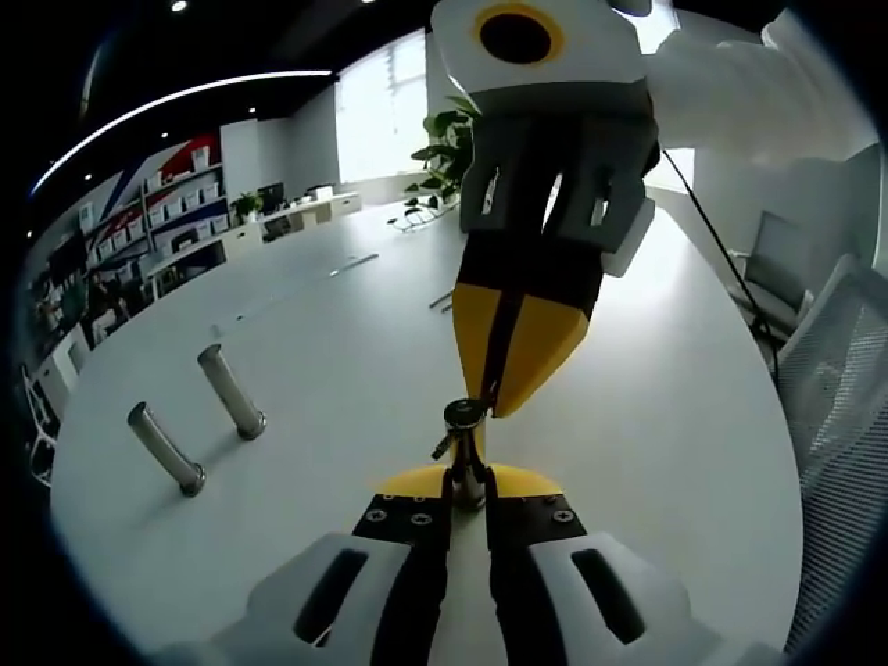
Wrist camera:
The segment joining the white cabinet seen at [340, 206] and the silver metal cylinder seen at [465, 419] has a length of 340.9 centimeters.
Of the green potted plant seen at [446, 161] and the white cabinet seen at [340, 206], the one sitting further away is the white cabinet.
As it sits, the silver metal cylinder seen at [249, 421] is 6.5 centimeters tall.
